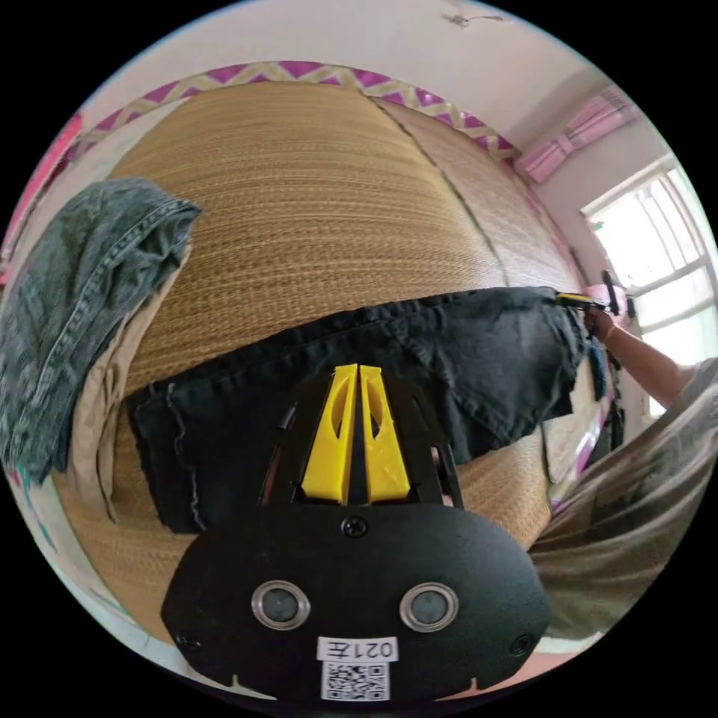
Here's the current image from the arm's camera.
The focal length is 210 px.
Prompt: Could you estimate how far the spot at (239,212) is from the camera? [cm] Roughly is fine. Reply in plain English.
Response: The distance between the lens and the spot at (239,212) is 20 cm.

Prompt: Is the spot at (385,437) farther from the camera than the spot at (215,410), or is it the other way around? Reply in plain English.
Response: Comparing the spot at (385,437) with the spot at (215,410), the object at greater depth is the spot at (215,410).

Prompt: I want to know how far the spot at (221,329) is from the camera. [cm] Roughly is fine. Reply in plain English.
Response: The range from the camera to the spot at (221,329) is 18 cm.

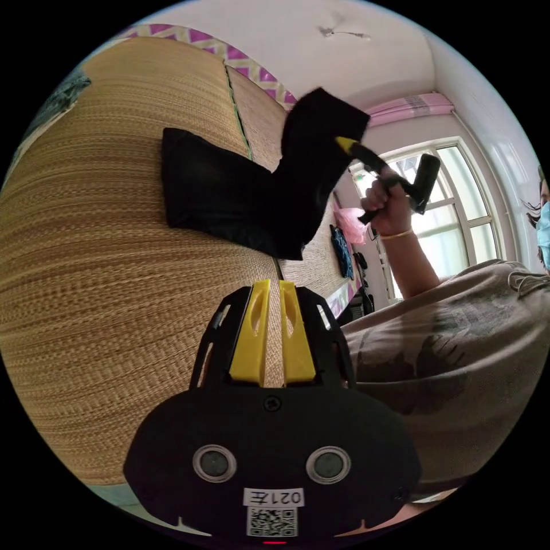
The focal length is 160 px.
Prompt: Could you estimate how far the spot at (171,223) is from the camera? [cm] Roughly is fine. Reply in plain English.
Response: The distance between the lens and the spot at (171,223) is 21 cm.

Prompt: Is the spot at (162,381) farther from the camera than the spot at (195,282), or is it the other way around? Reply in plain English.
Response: Comparing the spot at (162,381) with the spot at (195,282), the object at greater depth is the spot at (195,282).

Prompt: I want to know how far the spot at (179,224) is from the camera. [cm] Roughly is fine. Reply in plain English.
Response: The range from the camera to the spot at (179,224) is 22 cm.

